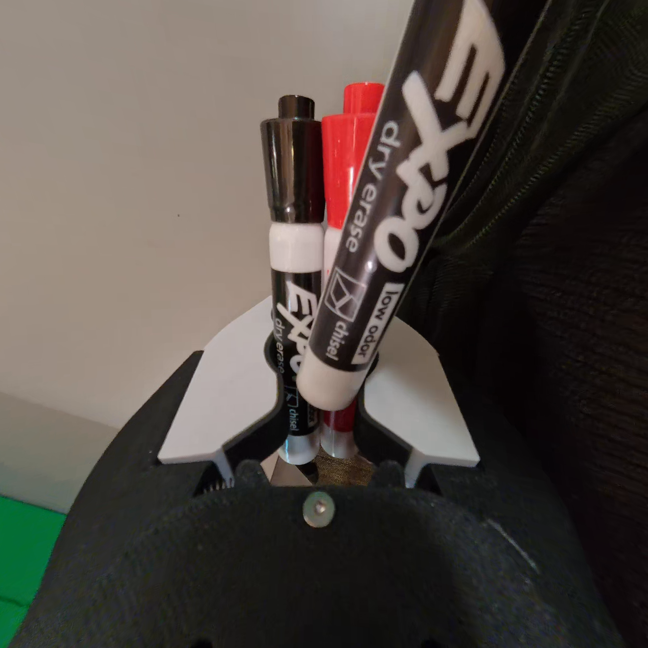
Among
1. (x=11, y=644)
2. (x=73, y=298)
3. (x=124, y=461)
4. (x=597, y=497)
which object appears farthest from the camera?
(x=73, y=298)

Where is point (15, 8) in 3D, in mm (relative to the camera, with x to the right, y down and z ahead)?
(-135, -138, 119)

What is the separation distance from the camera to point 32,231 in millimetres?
146

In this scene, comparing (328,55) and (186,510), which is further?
(328,55)

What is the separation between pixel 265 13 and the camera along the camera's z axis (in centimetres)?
11.5

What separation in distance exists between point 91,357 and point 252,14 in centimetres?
19.4

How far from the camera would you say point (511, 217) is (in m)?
0.171

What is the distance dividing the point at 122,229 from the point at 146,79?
69 millimetres

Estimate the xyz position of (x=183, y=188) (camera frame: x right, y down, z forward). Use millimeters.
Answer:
(-70, -68, 136)

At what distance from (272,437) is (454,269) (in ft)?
0.580

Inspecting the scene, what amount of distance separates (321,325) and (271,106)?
0.119 metres

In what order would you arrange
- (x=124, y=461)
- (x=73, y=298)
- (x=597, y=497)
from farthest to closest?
1. (x=73, y=298)
2. (x=597, y=497)
3. (x=124, y=461)

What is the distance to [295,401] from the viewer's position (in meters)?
0.095

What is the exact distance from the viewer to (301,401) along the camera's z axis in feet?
0.313

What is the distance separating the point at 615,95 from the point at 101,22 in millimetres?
253

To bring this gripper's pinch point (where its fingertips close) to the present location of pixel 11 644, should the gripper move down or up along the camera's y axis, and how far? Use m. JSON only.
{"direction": "down", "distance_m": 0.056}

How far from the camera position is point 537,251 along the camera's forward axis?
14.6 cm

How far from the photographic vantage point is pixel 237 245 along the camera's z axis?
14.2 centimetres

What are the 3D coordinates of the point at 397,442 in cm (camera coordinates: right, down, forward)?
(1.8, 2.9, 6.6)

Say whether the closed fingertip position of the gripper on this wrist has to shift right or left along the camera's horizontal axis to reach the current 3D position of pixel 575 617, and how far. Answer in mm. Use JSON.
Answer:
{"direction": "right", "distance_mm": 40}

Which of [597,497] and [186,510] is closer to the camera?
[186,510]

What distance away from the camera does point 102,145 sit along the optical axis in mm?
132

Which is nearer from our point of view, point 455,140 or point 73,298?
point 455,140

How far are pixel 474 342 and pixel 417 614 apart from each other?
0.171 meters

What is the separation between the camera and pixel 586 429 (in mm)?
117

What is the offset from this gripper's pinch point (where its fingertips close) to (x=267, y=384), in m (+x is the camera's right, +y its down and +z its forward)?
(-0.015, 0.027, -0.064)

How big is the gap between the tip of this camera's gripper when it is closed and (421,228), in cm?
9.9
